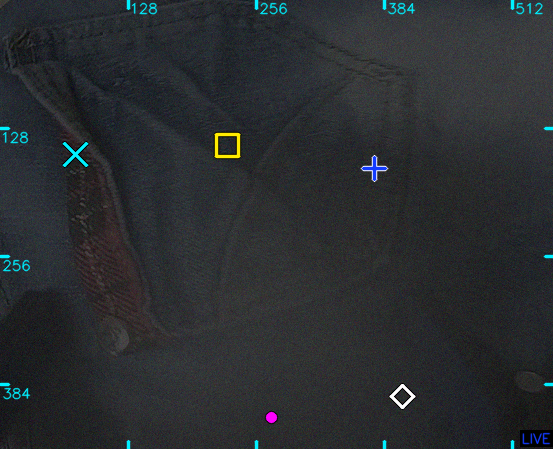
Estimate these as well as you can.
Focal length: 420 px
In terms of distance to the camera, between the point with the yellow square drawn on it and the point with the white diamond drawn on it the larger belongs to the point with the yellow square drawn on it.
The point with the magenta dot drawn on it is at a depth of 0.091 metres.
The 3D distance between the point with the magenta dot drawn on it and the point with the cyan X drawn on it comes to 0.085 metres.
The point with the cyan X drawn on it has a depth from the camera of 0.103 metres.
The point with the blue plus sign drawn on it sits 0.121 metres from the camera.
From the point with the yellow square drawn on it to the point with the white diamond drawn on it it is 0.085 metres.
